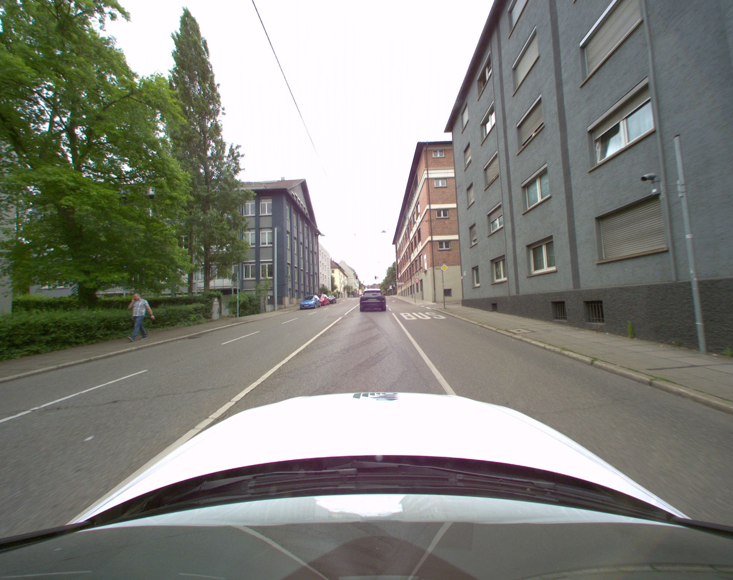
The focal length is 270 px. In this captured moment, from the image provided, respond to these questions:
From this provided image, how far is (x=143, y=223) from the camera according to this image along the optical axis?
13.0 meters

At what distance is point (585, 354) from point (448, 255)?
26864 millimetres

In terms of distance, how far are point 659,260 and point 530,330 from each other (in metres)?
3.53

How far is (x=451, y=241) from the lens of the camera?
104 feet

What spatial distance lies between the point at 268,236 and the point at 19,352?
1010 inches

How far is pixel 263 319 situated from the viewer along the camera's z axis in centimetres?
1911

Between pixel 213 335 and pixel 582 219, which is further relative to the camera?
pixel 213 335

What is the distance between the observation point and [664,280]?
6066mm

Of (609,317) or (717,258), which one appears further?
(609,317)

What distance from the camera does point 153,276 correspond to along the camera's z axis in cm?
1390

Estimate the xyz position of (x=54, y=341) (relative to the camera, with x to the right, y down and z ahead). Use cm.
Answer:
(-1040, 173, 898)

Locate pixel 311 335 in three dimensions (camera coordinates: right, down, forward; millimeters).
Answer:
(-2141, 1656, 9786)

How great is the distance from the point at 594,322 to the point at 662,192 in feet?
12.0

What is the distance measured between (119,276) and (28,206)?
3.26 meters

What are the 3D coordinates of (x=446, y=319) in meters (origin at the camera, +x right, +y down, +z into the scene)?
(3.64, 1.51, 13.38)

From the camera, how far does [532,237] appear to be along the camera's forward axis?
11038 mm

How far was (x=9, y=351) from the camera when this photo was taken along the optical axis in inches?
312

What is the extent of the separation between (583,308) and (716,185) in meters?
4.18

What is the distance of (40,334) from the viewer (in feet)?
28.1

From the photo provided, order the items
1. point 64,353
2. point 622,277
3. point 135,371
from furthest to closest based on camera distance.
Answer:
point 64,353 → point 622,277 → point 135,371

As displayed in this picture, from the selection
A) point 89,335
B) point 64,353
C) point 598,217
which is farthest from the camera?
point 89,335

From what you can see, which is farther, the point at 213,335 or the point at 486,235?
the point at 486,235

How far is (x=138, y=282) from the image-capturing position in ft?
41.2
